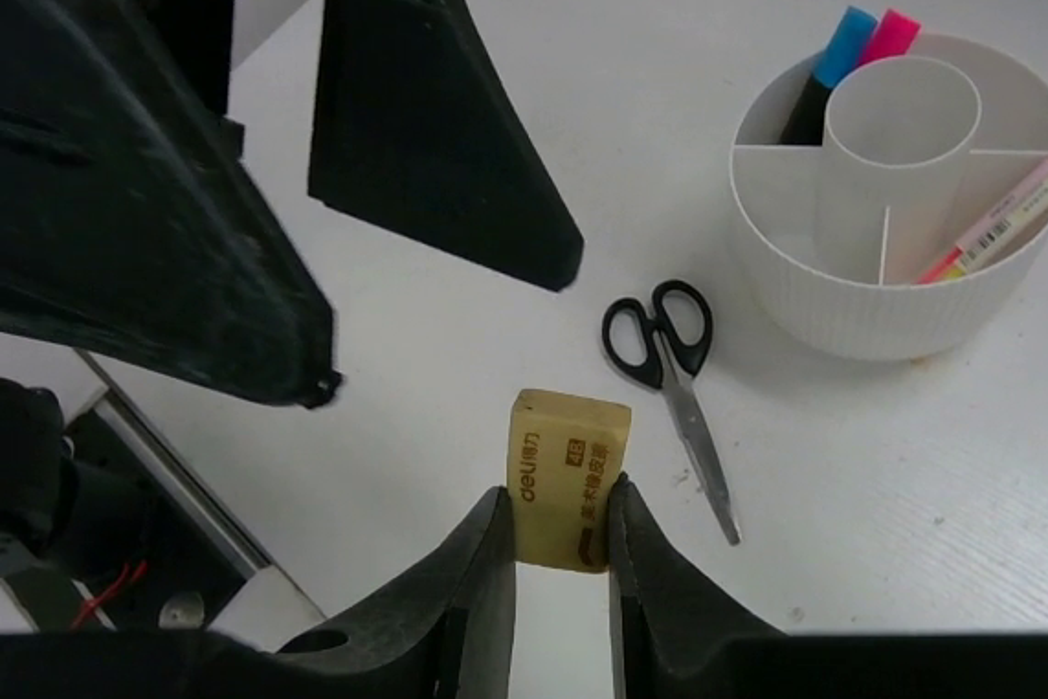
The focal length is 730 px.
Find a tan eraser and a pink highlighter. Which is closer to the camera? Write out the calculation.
Tan eraser: pixel (566, 472), depth ≈ 13.6 cm
Pink highlighter: pixel (891, 35), depth ≈ 33.5 cm
Compare the depths: 13.6 < 33.5
Closer: tan eraser
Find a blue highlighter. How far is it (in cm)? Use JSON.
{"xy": [845, 44], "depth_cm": 34.1}
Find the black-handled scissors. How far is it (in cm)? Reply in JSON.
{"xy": [676, 375], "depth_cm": 40.9}
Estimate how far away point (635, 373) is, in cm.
41.3
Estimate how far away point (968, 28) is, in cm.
45.9
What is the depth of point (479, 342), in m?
0.453
